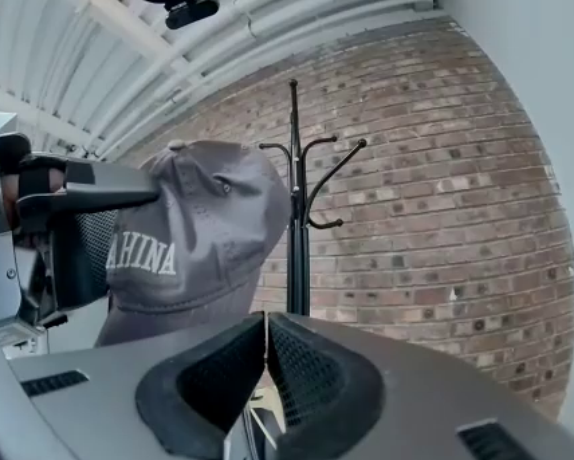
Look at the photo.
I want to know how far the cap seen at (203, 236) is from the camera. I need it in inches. 5.5 in
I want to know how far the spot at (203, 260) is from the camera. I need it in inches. 5.1 in
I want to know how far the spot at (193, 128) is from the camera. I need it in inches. 50.6 in
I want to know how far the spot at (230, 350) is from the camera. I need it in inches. 3.0 in
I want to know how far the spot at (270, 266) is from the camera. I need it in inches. 32.4 in
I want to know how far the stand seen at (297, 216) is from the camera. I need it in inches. 20.1 in
